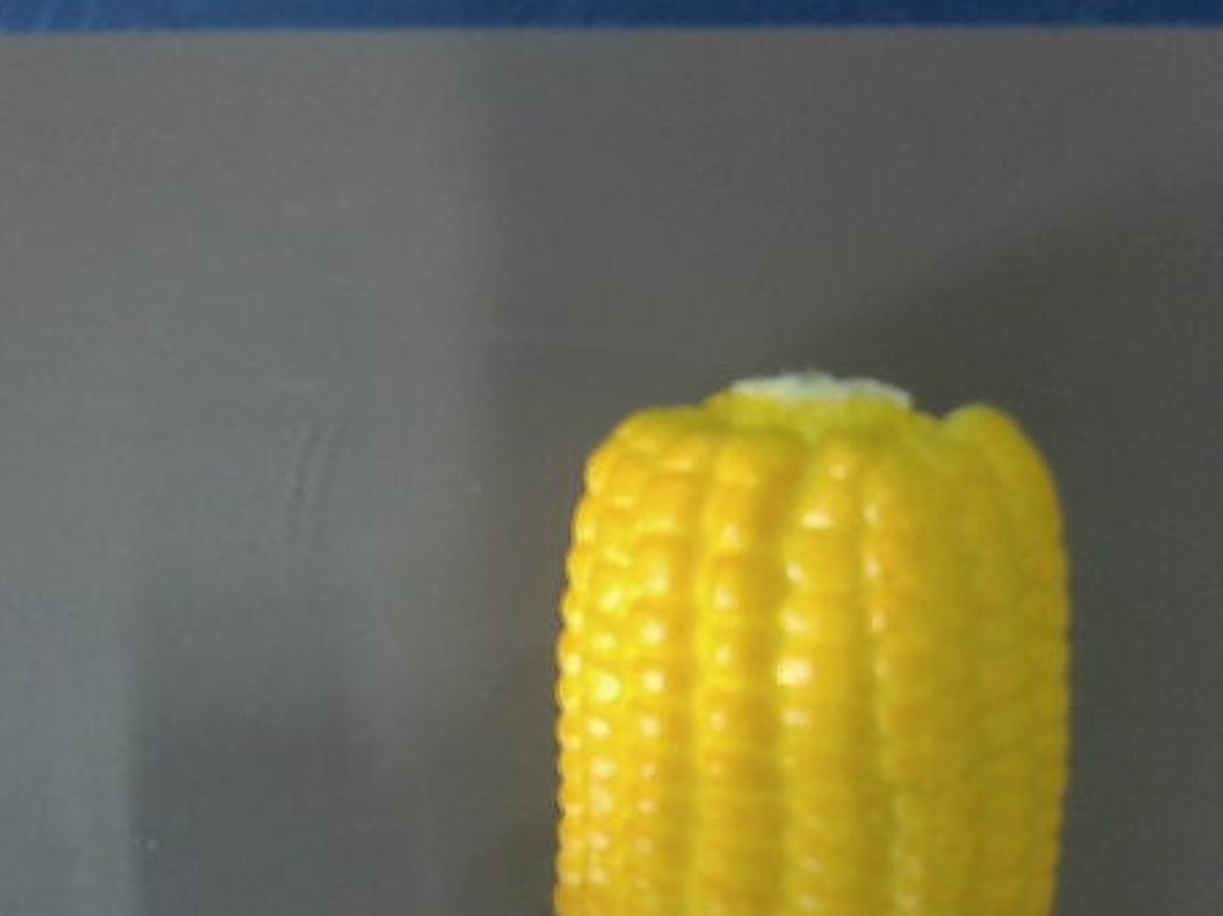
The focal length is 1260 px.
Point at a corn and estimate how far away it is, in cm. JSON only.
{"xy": [816, 637], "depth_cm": 10.9}
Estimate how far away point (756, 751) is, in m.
0.111
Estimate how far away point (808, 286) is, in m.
0.149
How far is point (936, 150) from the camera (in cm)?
14.9
